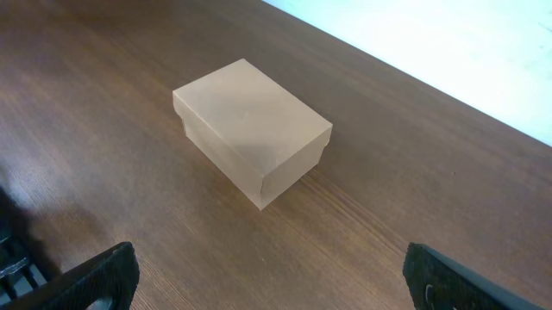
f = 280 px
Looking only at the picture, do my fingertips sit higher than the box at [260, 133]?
No.

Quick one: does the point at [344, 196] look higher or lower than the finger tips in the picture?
Higher.

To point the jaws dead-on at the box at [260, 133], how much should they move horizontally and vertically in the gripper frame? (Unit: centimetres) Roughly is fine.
Left by 2 cm / down by 6 cm.

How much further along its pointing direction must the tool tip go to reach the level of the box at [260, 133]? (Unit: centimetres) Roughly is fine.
28 cm.

